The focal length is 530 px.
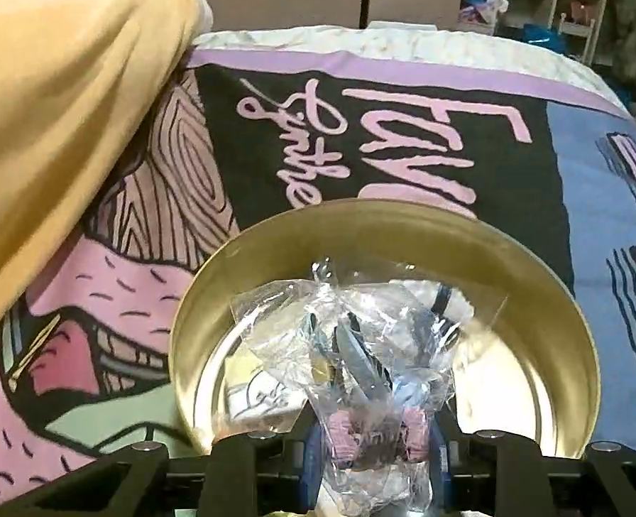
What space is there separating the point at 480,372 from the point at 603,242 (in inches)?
8.91

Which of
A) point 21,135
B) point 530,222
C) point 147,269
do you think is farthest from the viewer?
point 530,222

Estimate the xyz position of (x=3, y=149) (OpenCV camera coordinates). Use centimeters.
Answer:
(-26.4, -9.1, 37.6)

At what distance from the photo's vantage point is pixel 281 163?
0.582m

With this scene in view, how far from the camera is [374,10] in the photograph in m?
2.053

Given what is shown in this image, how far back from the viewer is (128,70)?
0.535 metres

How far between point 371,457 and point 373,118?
1.987ft

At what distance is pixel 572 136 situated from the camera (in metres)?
0.657

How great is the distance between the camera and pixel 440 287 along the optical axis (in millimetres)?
407

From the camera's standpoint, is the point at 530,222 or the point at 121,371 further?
the point at 530,222

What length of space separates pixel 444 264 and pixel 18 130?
377 mm

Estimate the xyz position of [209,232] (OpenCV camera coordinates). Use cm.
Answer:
(-10.6, -2.5, 50.5)

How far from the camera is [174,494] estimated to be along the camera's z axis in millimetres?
92

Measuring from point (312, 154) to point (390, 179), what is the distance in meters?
0.096

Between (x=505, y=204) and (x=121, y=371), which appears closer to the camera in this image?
(x=121, y=371)

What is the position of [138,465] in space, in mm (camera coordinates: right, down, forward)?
(-34, 37, 88)

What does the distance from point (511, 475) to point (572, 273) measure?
433 millimetres

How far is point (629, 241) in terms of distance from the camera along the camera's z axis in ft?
1.608

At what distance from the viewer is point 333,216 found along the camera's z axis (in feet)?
1.374

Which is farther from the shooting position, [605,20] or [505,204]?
[605,20]

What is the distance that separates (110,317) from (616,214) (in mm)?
526

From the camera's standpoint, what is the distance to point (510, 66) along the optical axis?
82.1 cm

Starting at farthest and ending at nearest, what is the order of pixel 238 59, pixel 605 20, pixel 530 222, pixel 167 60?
pixel 605 20 → pixel 238 59 → pixel 167 60 → pixel 530 222
